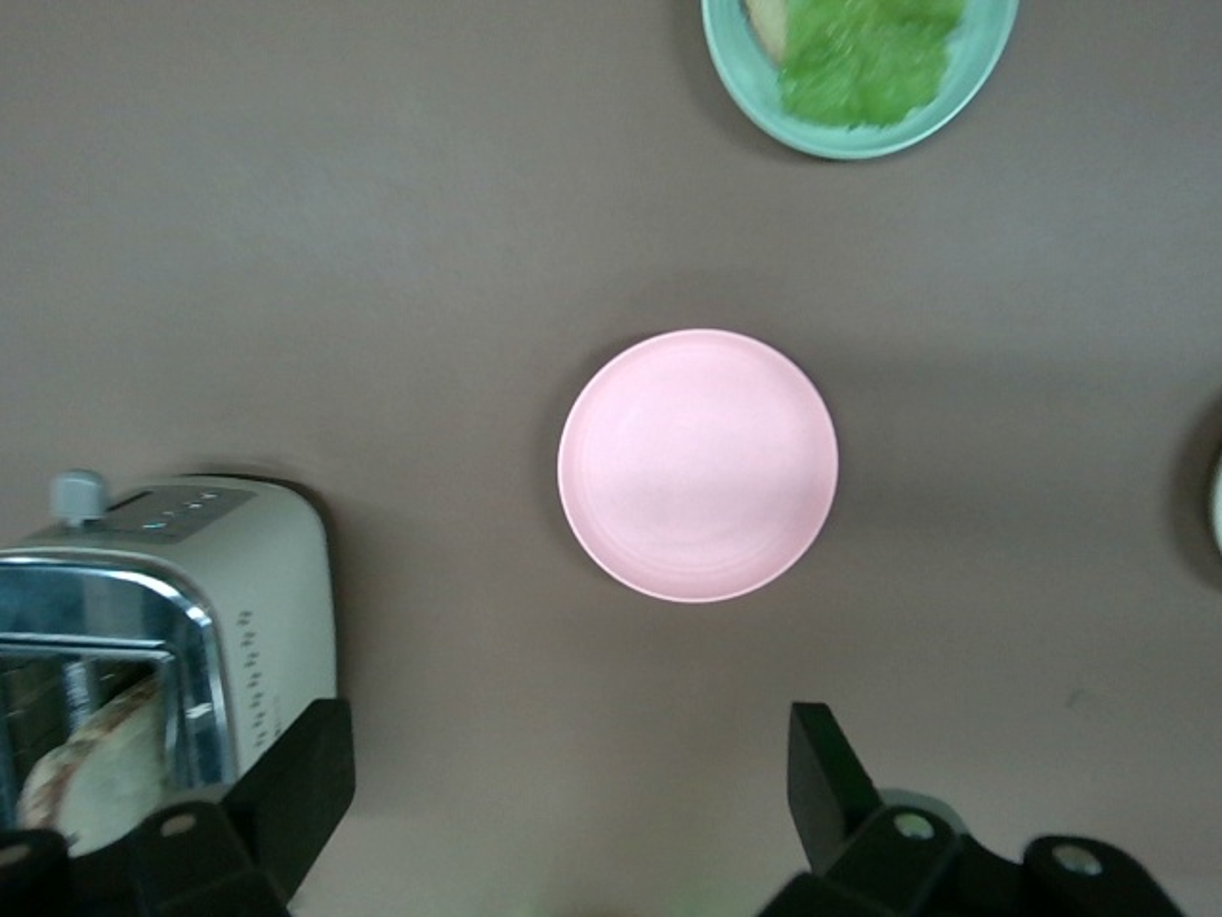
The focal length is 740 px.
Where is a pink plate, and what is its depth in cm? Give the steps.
Pixel: (697, 444)
Edge pixels: (600, 564), (797, 366)
Size in pixels = √((797 − 600)² + (564 − 366)²) = 279 px
Actual size ≈ 20.2 cm
Depth = focal length × actual size / size in pixels = 740 × 20.2 / 279 = 53.6 cm
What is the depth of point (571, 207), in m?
0.51
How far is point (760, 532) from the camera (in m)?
0.56
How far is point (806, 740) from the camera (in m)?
0.14
